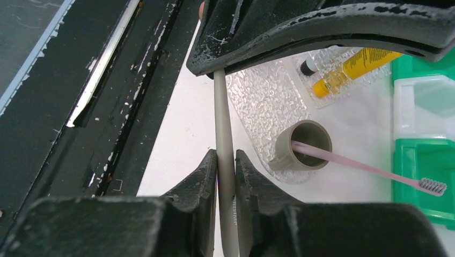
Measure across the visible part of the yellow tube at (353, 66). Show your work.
Actual size ≈ 2.8 cm
Endpoints: (349, 59), (360, 76)
Size in the image = √((360 − 349)² + (76 − 59)²) = 20 px
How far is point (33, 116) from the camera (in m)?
0.254
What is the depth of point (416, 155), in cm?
36.7
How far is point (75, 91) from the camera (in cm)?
27.5
